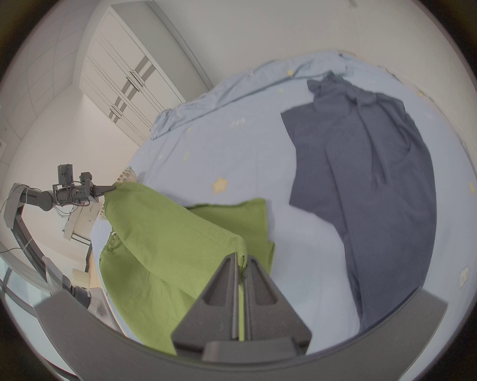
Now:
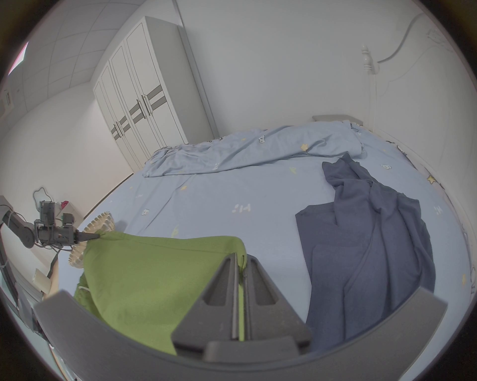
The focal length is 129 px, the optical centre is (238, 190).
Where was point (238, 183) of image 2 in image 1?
[233, 110]
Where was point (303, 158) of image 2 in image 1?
[290, 81]
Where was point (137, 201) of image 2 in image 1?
[151, 155]
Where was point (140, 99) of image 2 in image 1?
[130, 75]
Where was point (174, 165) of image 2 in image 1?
[177, 118]
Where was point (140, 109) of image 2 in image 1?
[132, 85]
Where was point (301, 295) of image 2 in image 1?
[288, 157]
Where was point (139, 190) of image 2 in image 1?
[150, 149]
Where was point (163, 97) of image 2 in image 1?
[151, 65]
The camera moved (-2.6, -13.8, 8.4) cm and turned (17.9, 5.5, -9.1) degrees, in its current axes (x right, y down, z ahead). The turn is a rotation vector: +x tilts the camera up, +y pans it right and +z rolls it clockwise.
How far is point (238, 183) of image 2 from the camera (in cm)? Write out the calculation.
Match in image 1: (233, 110)
Lens distortion: too large to triangulate
Estimated depth ~ 44.2 cm
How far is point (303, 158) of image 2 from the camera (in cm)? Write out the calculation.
Match in image 1: (290, 81)
Lens distortion: too large to triangulate
Estimated depth ~ 46.9 cm
